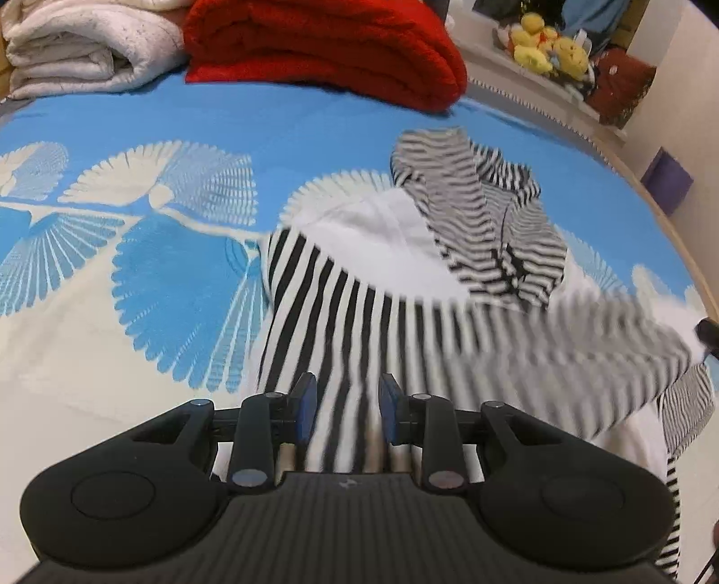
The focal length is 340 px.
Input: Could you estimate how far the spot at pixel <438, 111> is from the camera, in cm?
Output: 61.1cm
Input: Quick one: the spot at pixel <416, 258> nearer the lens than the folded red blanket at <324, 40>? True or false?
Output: True
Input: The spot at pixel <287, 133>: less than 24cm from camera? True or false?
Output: False
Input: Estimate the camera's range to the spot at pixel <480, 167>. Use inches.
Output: 18.0in
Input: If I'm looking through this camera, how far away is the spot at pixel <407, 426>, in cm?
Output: 9.4cm
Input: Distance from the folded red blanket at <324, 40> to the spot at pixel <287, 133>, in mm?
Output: 232mm
